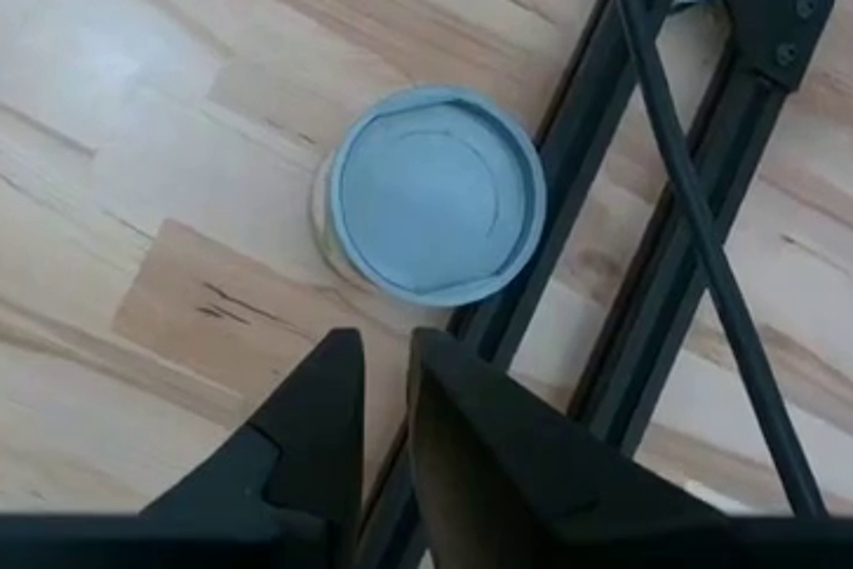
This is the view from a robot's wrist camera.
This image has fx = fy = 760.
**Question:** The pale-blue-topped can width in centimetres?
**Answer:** 6.4

